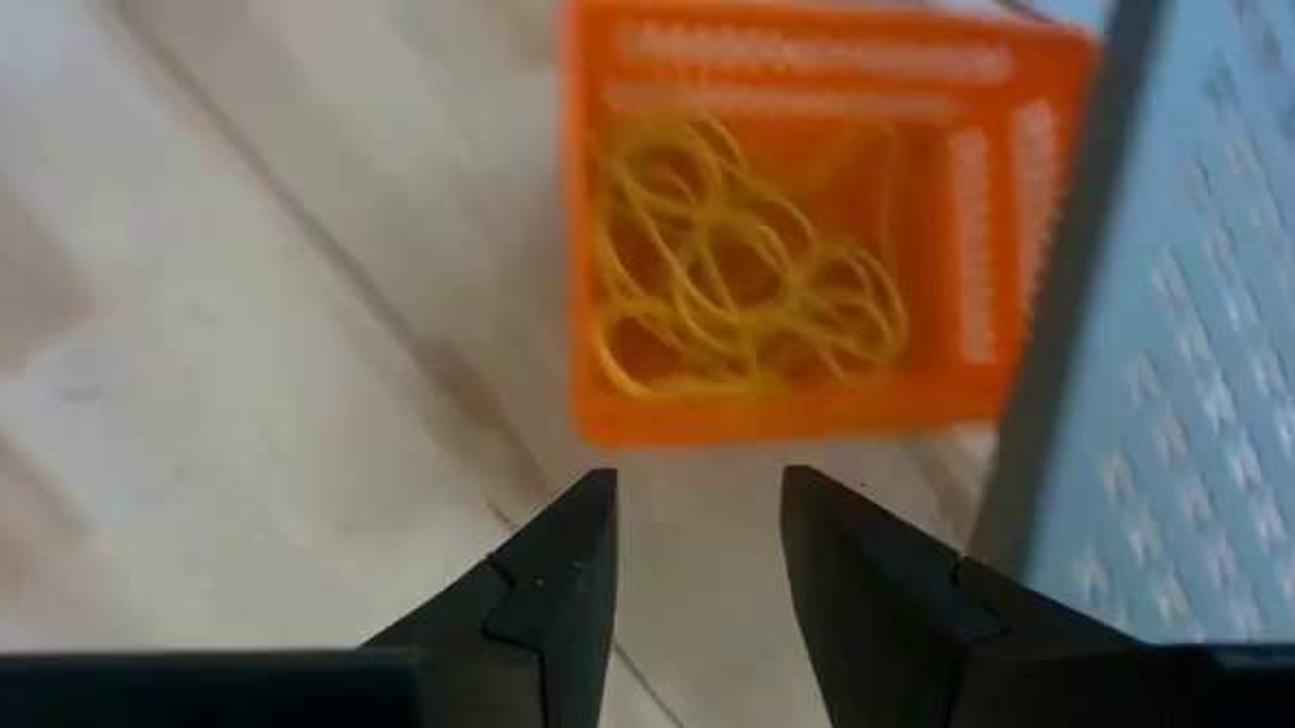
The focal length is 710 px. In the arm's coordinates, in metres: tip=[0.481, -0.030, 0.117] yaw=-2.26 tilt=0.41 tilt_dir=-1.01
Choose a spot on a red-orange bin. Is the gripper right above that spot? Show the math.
Red-orange bin: pixel (794, 229)
Where the gripper would land: (631, 454)
Gap right in the image ≈ 0.054 m
Gap up in the image ≈ 0.074 m
Image right, in the arm's axes = (cos(yaw), sin(yaw)) = (cos(-2.26), sin(-2.26)) = (-0.636, -0.772)
Image up, in the arm's axes = (-sin(yaw), cos(yaw)) = (0.772, -0.636)
Move = gap right × image right + gap up × image up = 0.054 × (-0.636, -0.772) + 0.074 × (0.772, -0.636) = (0.023, -0.089) m
Goal = tip + move = (0.481, -0.030) + (0.023, -0.089) = (0.504, -0.119) m
Length of the move = √(0.023² + (-0.089)²) = 0.092 m
Lined up (within 0.02 m)? 0.092 ≥ 0.02, so no
